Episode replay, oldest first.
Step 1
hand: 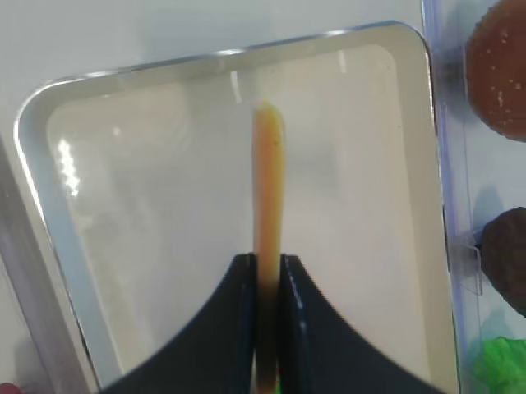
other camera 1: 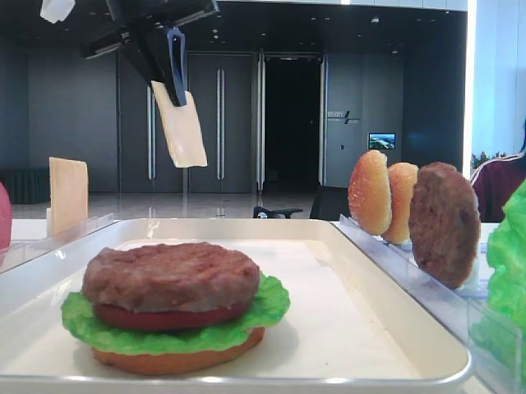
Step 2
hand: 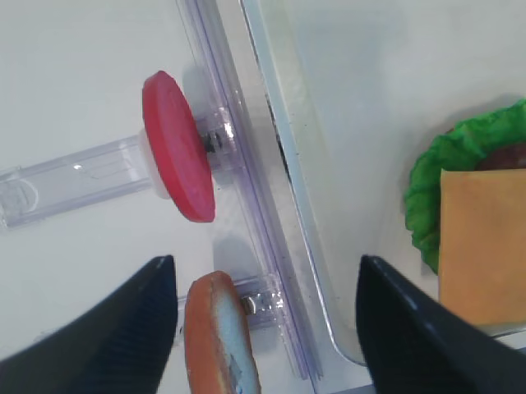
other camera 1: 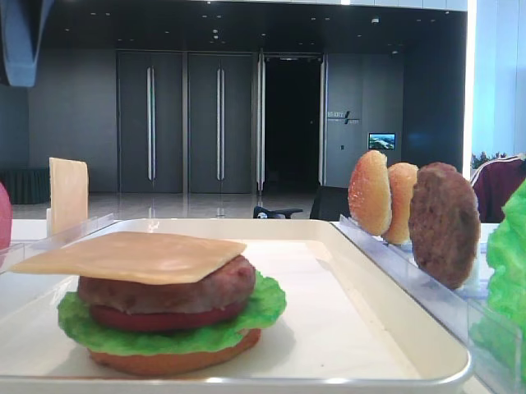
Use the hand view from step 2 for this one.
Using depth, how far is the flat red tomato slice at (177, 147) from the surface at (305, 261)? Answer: The distance of the flat red tomato slice at (177, 147) from the surface at (305, 261) is about 5.3 inches.
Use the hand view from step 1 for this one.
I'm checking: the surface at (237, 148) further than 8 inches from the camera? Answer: yes
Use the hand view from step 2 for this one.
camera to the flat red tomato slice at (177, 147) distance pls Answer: The scene depth at the flat red tomato slice at (177, 147) is 7.1 inches.
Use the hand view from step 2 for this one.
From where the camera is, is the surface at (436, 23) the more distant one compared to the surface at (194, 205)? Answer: yes
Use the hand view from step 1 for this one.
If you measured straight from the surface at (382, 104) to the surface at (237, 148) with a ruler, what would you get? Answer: The surface at (382, 104) and the surface at (237, 148) are 4.3 inches apart.
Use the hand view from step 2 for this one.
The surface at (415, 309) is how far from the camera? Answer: From the lens, the surface at (415, 309) is about 3.4 inches away.
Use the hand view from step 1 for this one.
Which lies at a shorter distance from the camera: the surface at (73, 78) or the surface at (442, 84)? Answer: Of the surface at (73, 78) and the surface at (442, 84), nearest the camera position is the surface at (73, 78).
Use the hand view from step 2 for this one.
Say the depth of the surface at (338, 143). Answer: From the lens, the surface at (338, 143) is about 10.1 inches away.
